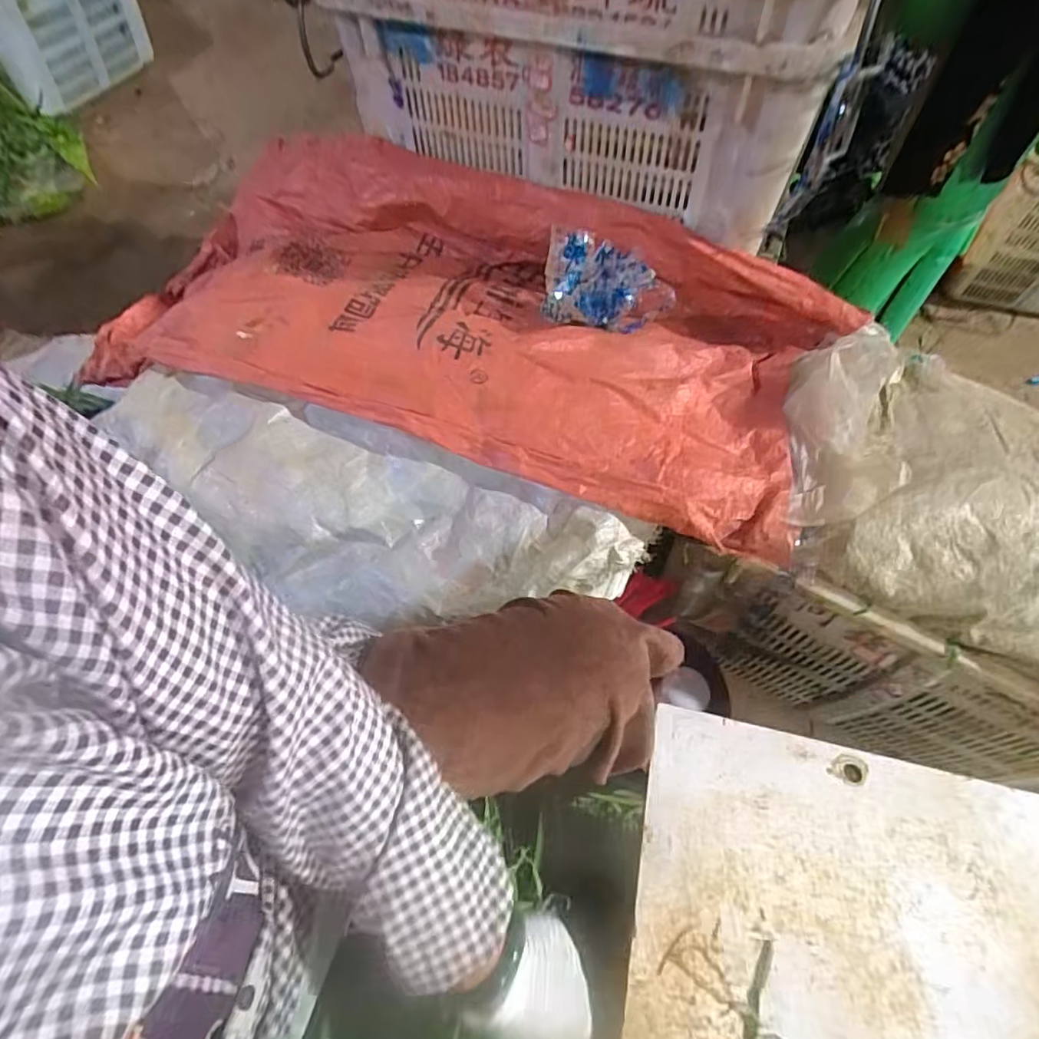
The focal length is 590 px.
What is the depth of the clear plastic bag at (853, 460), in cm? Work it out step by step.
Endpoints: (871, 321), (798, 570)
Physical span ≈ 30.9 cm
Span in the image = √((871 − 798)² + (570 − 321)²) = 259 px
Distance = focal length × physical span ÷ span in the image = 590 × 30.9 ÷ 259 = 70.4 cm
